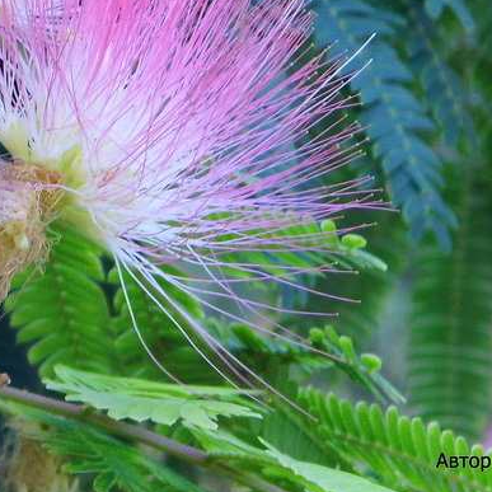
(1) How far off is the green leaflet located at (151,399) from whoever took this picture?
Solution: I'd estimate 7.3 inches.
